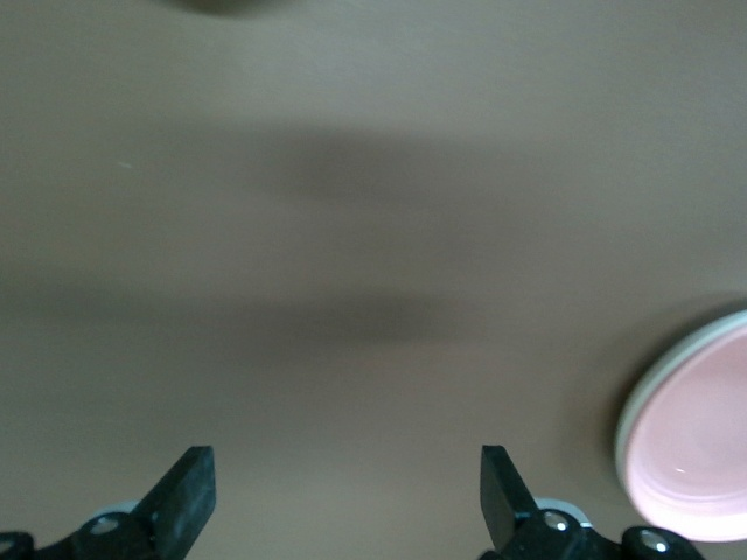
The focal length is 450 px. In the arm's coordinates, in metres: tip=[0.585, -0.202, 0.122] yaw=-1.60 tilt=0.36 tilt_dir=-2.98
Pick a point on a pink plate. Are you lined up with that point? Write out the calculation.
Pink plate: at (681, 452)
Where the gripper would land: (345, 300)
Offset right in the picture ≈ 0.247 m
Offset up in the picture ≈ -0.138 m
Picture right, in the arm's axes = (cos(yaw), sin(yaw)) = (cos(-1.60), sin(-1.60)) = (-0.029, -1.000)
Picture up, in the arm's axes = (-sin(yaw), cos(yaw)) = (1.000, -0.029)
Move = offset right × picture right + offset up × picture up = 0.247 × (-0.029, -1.000) + (-0.138) × (1.000, -0.029) = (-0.145, -0.243) m
Target = tip + move = (0.585, -0.202) + (-0.145, -0.243) = (0.440, -0.445) m
Distance to move = √((-0.145)² + (-0.243)²) = 0.283 m
Lined up (within 0.02 m)? 0.283 ≥ 0.02, so no
